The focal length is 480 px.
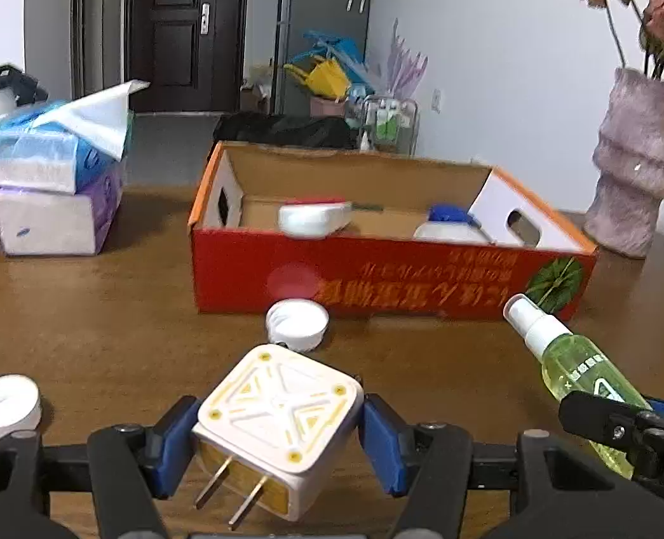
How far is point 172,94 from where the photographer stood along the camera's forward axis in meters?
4.266

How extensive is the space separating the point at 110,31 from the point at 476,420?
441.8cm

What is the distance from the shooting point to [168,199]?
525mm

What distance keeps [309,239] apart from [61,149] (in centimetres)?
22.4

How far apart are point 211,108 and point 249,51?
0.684 metres

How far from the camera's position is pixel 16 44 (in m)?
1.932

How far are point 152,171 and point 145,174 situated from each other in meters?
0.060

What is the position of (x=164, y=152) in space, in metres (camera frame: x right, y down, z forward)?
(-1.183, -0.853, 3.186)

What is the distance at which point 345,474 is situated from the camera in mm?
231

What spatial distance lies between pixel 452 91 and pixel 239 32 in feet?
10.527

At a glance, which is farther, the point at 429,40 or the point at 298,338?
the point at 429,40

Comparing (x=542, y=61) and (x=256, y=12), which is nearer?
(x=542, y=61)

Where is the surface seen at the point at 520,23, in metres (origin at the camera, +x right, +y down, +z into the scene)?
(0.574, -0.727, 1.201)

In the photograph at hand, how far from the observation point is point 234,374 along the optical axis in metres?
0.141

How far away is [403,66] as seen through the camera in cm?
215.9

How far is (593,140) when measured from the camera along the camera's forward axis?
37.81 inches

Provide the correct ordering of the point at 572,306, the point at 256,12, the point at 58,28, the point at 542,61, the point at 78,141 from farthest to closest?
the point at 256,12 → the point at 58,28 → the point at 542,61 → the point at 572,306 → the point at 78,141

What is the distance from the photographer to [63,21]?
8.134 feet

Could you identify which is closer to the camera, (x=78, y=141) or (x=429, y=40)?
(x=78, y=141)

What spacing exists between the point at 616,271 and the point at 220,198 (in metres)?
0.466

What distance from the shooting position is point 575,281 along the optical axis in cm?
36.8

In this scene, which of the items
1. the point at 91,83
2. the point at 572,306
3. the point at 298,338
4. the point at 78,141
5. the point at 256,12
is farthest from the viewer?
the point at 256,12

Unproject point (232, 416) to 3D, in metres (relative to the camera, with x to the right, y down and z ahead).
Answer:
(-0.027, 0.041, 0.128)
